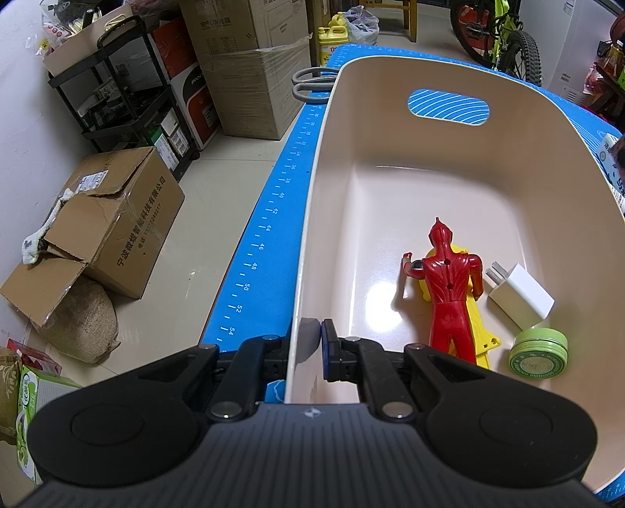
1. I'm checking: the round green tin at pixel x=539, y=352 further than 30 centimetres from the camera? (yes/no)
No
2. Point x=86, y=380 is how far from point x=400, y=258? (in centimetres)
Approximately 93.3 centimetres
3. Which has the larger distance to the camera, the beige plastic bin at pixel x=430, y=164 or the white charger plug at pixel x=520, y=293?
The beige plastic bin
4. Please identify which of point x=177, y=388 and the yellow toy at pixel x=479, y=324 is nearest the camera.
Point x=177, y=388
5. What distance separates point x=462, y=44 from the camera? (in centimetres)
Approximately 125.6 centimetres
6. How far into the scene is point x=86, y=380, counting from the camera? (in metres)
Approximately 0.620 metres
